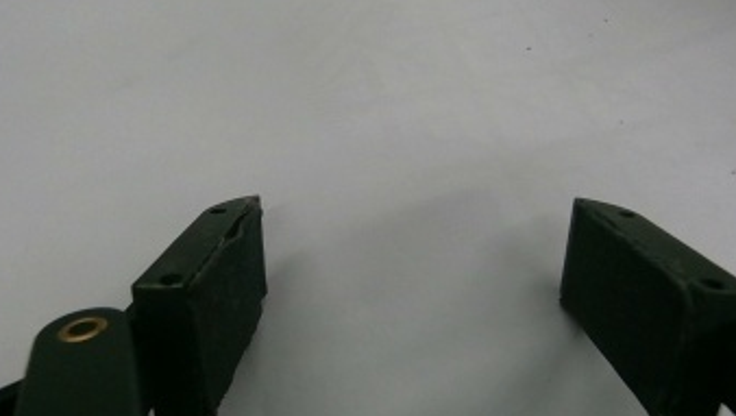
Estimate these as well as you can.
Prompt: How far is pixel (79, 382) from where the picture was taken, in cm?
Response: About 6.0 cm.

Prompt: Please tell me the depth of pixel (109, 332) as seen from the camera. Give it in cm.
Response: About 6.8 cm.

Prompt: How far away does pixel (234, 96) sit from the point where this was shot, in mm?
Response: About 176 mm.

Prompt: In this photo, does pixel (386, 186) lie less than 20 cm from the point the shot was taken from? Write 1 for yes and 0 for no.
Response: 1

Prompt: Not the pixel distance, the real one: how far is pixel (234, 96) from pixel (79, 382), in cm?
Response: About 13.3 cm.

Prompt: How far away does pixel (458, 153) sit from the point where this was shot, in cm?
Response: About 18.5 cm.

